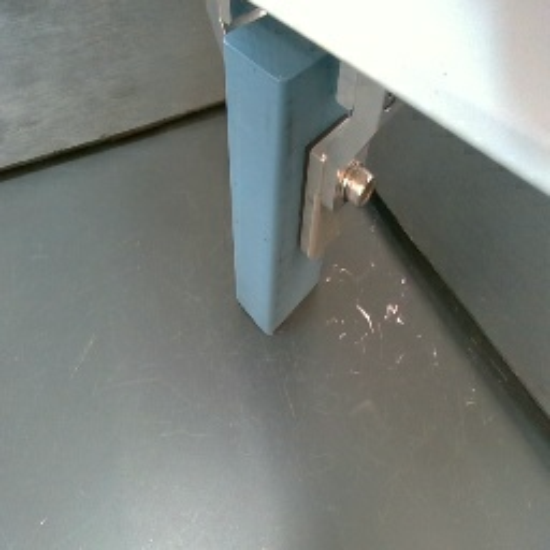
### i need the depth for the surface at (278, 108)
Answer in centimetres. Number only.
10.4

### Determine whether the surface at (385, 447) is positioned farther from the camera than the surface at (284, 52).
Yes

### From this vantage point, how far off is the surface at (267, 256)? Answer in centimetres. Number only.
14.3

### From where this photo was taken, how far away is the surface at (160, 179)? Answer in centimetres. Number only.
23.4

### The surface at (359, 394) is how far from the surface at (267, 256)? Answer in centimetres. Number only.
6.3

